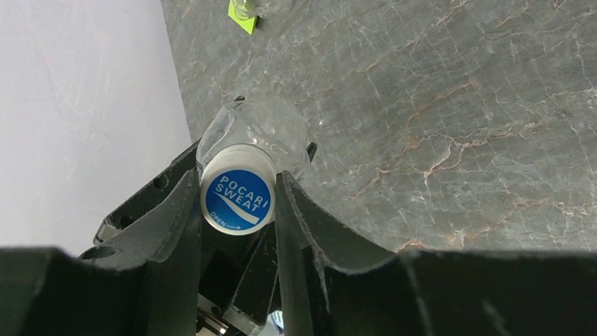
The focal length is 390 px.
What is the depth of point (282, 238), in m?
0.12
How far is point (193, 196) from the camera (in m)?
0.12
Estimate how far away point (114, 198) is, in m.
0.73
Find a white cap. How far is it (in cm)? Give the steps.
Pixel: (238, 199)
Edge pixels: (235, 235), (239, 144)
Size in pixels = sqrt((239 - 235)^2 + (235 - 144)^2) = 91 px
Real size: about 3.6 cm
Distance from the camera = focal length * real size / size in pixels = 390 * 3.6 / 91 = 15.4 cm
